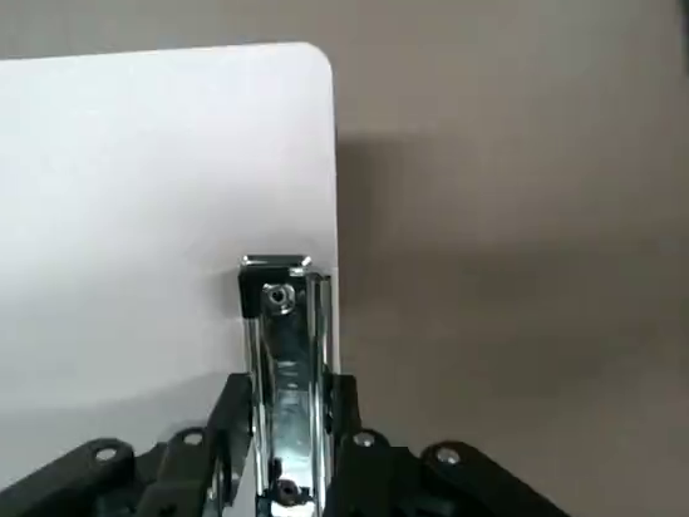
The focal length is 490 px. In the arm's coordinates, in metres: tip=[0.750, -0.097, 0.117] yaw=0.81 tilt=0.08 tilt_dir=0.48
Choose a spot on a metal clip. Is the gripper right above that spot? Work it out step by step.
Metal clip: pixel (283, 348)
Spot straight below the gripper: (293, 400)
Offset right in the image: about -0.004 m
Offset up in the image: about 0.020 m
Image right, in the arm's axes = (cos(yaw), sin(yaw)) = (cos(0.81), sin(0.81)) = (0.689, 0.724)
Image up, in the arm's axes = (-sin(yaw), cos(yaw)) = (-0.724, 0.689)
Move = offset right * image right + offset up * image up = -0.004 * (0.689, 0.724) + 0.020 * (-0.724, 0.689) = (-0.017, 0.011) m
New position = tip + move = (0.750, -0.097) + (-0.017, 0.011) = (0.733, -0.086) m
Distance to move = sqrt((-0.017)^2 + 0.011^2) = 0.02025 m
Lined up (within 0.02 m)? 0.02025 >= 0.02, so no
